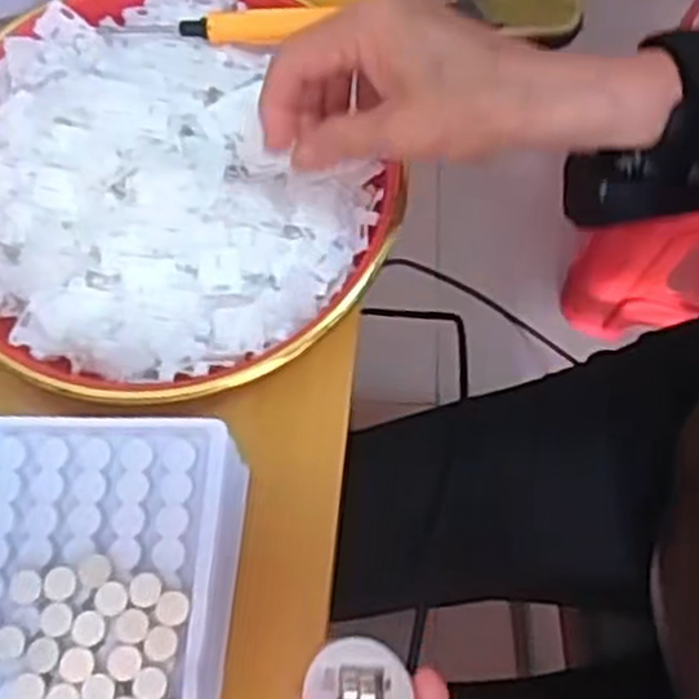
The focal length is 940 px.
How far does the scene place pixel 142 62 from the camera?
0.45m

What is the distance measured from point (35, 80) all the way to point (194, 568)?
24.8cm

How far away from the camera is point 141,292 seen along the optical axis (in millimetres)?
409

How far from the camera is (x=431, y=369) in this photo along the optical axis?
0.93m

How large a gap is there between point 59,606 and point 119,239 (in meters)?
0.15

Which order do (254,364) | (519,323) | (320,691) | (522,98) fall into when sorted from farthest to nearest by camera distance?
1. (519,323)
2. (254,364)
3. (522,98)
4. (320,691)

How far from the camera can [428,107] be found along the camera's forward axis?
345mm

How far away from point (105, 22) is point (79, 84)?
5.3 centimetres

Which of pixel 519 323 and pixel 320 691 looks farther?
pixel 519 323

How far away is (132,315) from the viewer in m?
0.41

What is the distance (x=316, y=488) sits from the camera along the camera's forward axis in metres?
0.45

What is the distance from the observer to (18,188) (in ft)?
1.42

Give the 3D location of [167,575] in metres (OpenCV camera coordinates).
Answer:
(-0.063, 0.078, 0.344)

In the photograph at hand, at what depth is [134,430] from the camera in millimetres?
358

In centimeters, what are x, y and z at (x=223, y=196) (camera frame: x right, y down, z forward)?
(-5.6, -6.9, 42.5)

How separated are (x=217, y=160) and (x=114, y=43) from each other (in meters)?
0.09

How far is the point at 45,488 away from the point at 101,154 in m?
0.15

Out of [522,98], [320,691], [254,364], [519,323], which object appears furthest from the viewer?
[519,323]

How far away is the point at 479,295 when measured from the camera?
955mm

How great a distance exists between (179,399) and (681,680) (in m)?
0.25

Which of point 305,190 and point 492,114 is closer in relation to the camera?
point 492,114

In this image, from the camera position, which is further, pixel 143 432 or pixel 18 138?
pixel 18 138

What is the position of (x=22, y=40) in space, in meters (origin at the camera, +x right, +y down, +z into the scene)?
(-0.160, -0.152, 0.464)
